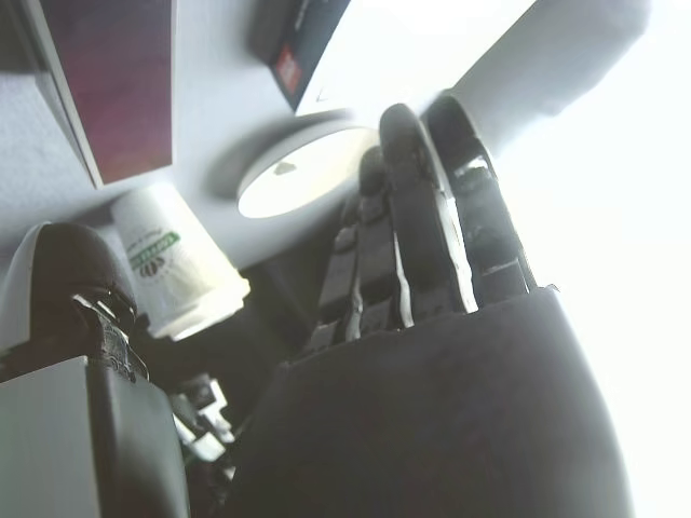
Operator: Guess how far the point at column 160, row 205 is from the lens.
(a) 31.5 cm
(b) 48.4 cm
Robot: a
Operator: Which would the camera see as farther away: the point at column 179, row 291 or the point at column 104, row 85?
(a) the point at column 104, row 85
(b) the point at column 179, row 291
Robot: b
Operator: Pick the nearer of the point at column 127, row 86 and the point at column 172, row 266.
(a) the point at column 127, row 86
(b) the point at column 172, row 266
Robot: a
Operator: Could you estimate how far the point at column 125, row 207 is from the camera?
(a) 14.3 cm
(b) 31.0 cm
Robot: b
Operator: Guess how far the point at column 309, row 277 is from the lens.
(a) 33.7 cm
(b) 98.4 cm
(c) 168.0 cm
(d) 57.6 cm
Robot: b
